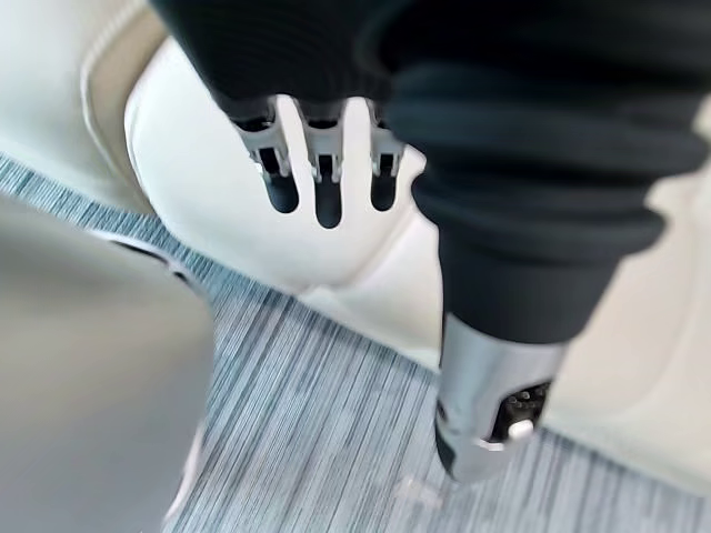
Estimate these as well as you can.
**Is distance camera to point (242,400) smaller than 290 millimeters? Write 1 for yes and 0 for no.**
0

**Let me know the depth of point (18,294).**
Roughly 171 millimeters from the viewpoint.

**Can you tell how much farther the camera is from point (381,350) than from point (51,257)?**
The gap is 510 millimeters.

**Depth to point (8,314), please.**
I'd say 166 millimeters.

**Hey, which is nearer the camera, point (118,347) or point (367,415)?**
The nearer one is point (118,347).

